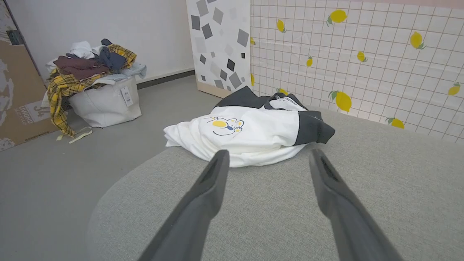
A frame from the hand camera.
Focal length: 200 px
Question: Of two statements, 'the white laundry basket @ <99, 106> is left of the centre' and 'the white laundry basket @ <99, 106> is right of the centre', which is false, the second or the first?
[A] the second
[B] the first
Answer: [A]

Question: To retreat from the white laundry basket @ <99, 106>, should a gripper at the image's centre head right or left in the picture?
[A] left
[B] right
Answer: [B]

